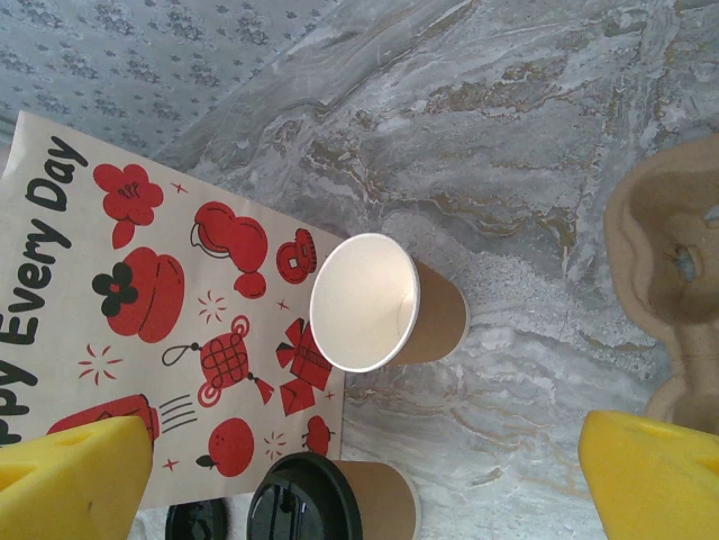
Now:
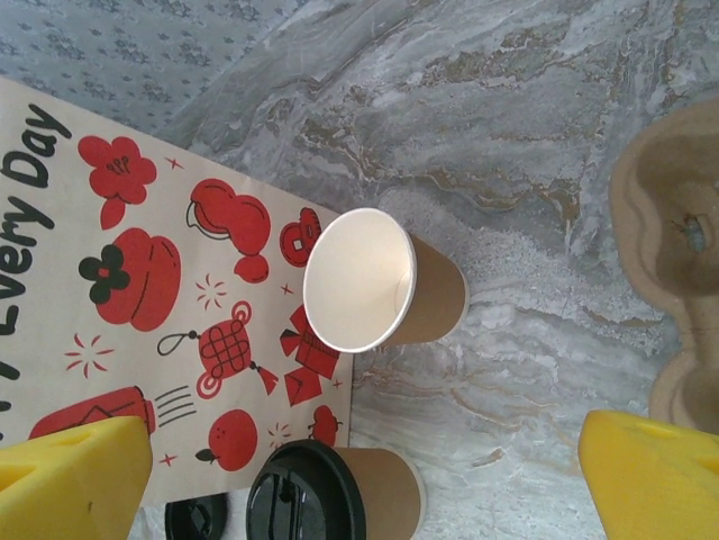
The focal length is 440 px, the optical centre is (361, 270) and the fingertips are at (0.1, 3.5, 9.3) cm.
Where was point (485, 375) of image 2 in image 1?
[485, 395]
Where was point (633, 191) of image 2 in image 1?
[626, 221]
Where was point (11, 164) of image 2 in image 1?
[35, 190]
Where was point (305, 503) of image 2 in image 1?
[304, 513]
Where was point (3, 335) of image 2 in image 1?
[24, 344]
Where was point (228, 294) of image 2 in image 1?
[228, 308]
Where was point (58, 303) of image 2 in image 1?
[74, 315]
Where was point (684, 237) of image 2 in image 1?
[675, 267]
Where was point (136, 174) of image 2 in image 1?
[145, 198]
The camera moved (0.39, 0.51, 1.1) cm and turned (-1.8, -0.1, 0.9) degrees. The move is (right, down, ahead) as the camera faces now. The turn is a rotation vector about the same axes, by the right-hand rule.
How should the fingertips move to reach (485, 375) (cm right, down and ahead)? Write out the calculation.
Match in image 1: (485, 395)
Lens distortion: small
With the camera's turn undone = (485, 395) rotated by (1.8, 0.1, -0.9) degrees = (487, 378)
Shift in y = 378 - 375 = 3 px, too small to triangulate
Estimated depth ≈ 29.5 cm
Right of the camera = (x - centre x) × depth / focal length = (485 - 361) × 29.5 / 440 = 8.3 cm
Down from the camera = (y - centre y) × depth / focal length = (375 - 270) × 29.5 / 440 = 7.0 cm
From the fingertips = (right, down, depth) - fingertips = (8.3, 7.0, 29.5) - (0.1, 3.5, 9.3) = (8.2, 3.5, 20.2) cm
Would closing now pinch that exact spot? no
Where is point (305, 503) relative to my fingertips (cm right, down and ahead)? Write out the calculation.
Match in image 1: (304, 513)
Lens distortion: small
With the camera's turn undone = (304, 513) rotated by (1.8, 0.1, -0.9) degrees = (309, 496)
Shift in y = 496 - 503 = -7 px, too small to triangulate
Estimated depth ≈ 23.9 cm
Right of the camera ≈ -3.1 cm
Down from the camera ≈ 12.8 cm
From the fingertips = (right, down, depth) - fingertips = (-3.1, 12.8, 23.9) - (0.1, 3.5, 9.3) = (-3.2, 9.3, 14.6) cm
Would closing now pinch that exact spot? no
